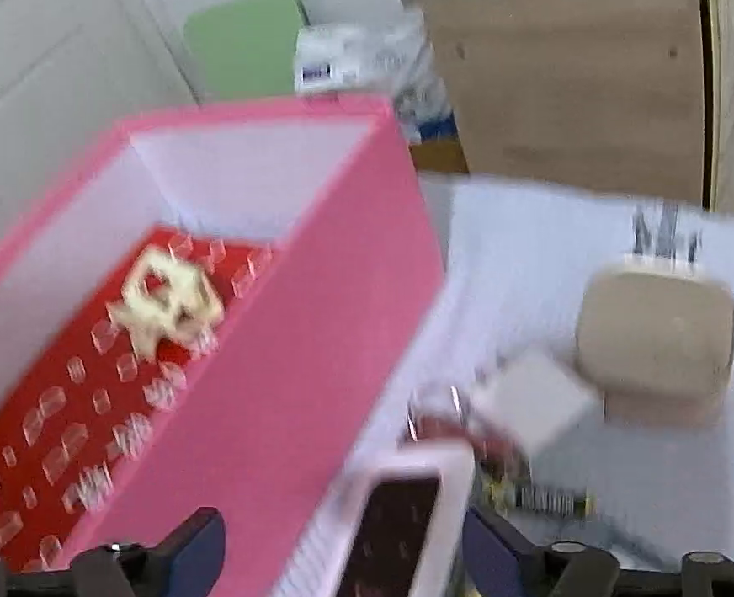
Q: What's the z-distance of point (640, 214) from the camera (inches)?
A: 12.8 inches
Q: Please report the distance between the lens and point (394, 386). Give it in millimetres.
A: 291 millimetres
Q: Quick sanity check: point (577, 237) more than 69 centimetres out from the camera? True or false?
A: False
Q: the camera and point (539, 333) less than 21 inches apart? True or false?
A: True
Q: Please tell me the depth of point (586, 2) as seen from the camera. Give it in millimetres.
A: 829 millimetres
